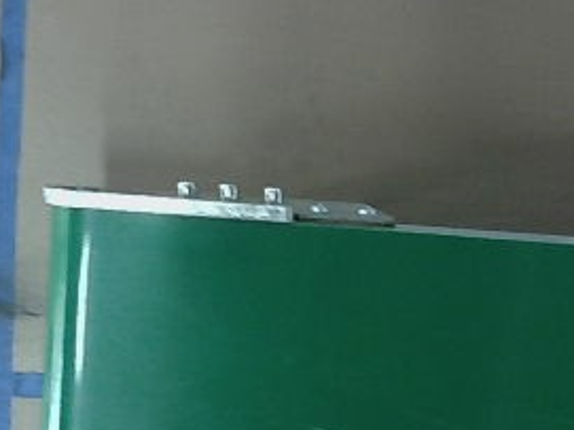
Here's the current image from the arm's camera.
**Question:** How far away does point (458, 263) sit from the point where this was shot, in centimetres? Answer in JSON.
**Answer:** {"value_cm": 32.3}

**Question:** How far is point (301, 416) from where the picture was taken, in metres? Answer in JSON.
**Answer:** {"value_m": 0.324}

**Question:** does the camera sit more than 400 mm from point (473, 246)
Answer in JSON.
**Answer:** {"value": false}

